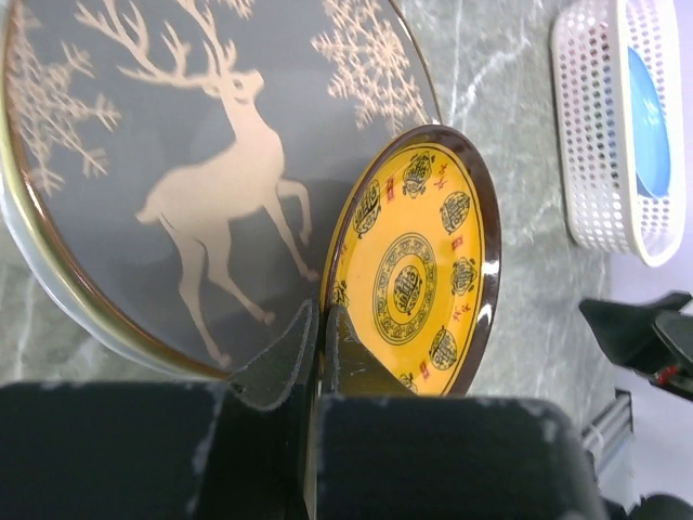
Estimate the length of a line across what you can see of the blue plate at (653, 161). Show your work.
Actual span ≈ 18.0 cm
Edge pixels: (645, 65), (655, 197)
Span in pixels = √((655 − 645)² + (197 − 65)²) = 132 px
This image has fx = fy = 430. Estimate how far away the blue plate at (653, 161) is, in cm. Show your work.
Distance = focal length × actual span ÷ span in pixels = 430 × 18.0 ÷ 132 = 58.6 cm
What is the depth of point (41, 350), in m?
0.189
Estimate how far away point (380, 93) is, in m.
0.236
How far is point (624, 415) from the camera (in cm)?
69.5
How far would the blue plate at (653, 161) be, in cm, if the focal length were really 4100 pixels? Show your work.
Distance = focal length × actual span ÷ span in pixels = 4100 × 18.0 ÷ 132 = 559.1 cm
